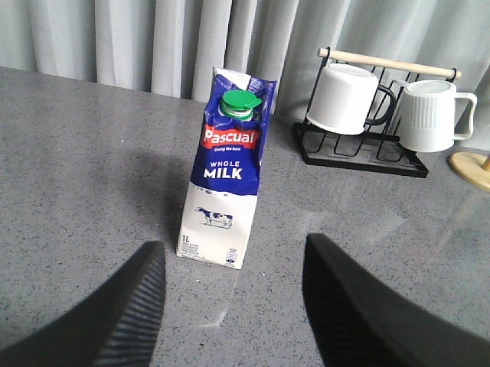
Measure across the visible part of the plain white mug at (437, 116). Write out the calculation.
Real span ≈ 11.7 cm
Opposite edges: (435, 152), (440, 80)
Span in pixels = √((440 - 435)² + (152 - 80)²) = 72 px
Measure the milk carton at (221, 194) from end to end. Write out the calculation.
Real span ≈ 20.6 cm
Opposite edges: (208, 261), (247, 75)
Span in pixels = √((247 - 208)² + (261 - 75)²) = 190 px
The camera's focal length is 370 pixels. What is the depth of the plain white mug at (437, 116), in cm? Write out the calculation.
Depth = focal length · real span / span in pixels = 370 · 11.7 / 72 = 60.1 cm
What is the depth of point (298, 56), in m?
0.761
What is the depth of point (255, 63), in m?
0.784
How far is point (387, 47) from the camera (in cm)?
71.9
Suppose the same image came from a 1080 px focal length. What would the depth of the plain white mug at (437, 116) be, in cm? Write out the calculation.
Depth = focal length · real span / span in pixels = 1080 · 11.7 / 72 = 175.5 cm
